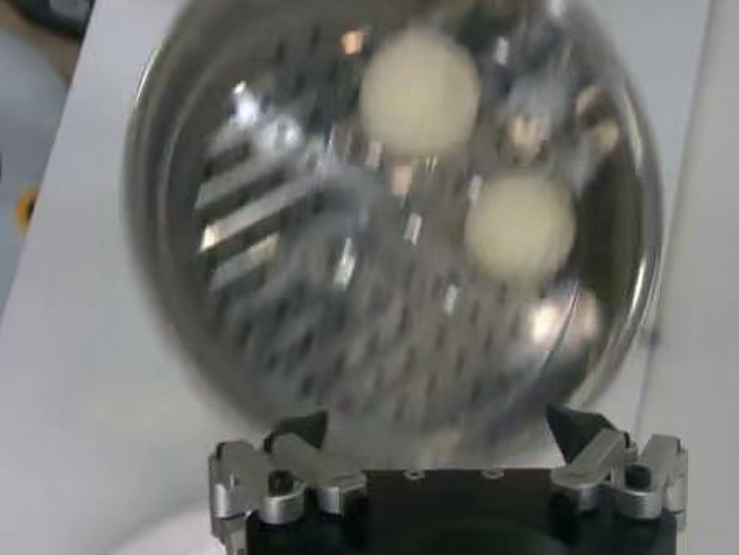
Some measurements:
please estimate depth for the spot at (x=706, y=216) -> 55.3 cm
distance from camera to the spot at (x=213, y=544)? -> 44.4 cm
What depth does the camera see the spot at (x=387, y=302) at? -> 35.1 cm
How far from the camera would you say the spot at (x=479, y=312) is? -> 36.3 cm
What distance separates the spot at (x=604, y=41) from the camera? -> 31.5 cm
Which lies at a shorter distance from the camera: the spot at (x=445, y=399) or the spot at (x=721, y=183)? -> The spot at (x=445, y=399)
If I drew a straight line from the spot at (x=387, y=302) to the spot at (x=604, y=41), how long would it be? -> 20.6 cm
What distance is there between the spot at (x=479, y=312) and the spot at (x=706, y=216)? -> 35.6 cm
